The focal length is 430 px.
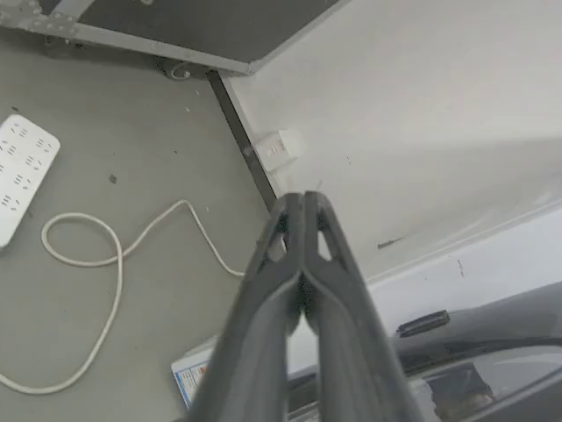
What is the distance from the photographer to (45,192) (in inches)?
30.46

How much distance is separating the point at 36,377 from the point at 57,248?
0.21 meters

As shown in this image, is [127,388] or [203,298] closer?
[127,388]

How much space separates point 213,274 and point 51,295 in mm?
357

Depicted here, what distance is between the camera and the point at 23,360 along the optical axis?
0.63 m

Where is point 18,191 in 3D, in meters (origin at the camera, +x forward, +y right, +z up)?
(0.710, -0.422, 0.031)

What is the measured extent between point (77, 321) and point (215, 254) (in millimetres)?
361

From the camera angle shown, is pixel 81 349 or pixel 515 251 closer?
pixel 515 251

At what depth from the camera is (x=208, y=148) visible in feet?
3.95

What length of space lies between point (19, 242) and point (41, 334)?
15.1 cm

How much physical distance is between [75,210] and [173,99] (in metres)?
0.50

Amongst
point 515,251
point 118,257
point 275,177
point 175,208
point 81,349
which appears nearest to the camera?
point 515,251

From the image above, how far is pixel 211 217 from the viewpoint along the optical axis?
107.7 cm

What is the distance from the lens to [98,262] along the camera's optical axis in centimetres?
78.7

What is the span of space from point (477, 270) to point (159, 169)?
0.74 meters

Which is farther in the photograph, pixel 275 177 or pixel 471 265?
pixel 275 177

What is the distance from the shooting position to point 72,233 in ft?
2.56

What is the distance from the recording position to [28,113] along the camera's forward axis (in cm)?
82.4

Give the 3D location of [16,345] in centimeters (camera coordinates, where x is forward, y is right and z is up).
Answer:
(63.2, -37.2, -18.9)

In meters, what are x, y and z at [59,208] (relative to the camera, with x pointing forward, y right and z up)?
(0.781, -0.392, 0.005)

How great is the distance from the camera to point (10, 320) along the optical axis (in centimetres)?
64.2

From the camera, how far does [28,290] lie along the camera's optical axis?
2.229 feet

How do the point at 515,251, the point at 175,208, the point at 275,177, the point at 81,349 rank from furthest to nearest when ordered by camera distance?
the point at 275,177 > the point at 175,208 > the point at 81,349 > the point at 515,251
